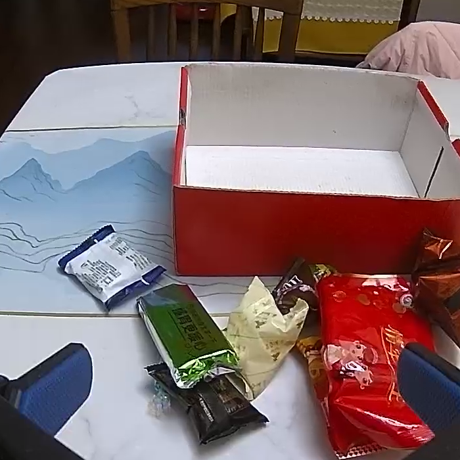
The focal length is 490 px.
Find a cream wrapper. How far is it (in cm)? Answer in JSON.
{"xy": [265, 336], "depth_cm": 35.5}
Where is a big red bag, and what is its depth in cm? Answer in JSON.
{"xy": [373, 359], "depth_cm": 33.8}
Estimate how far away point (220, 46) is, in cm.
234.6
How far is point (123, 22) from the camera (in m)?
1.049
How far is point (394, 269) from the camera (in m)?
0.455
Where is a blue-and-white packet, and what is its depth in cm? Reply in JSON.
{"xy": [112, 268], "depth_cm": 42.3}
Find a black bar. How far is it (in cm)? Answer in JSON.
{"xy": [222, 401], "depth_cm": 33.6}
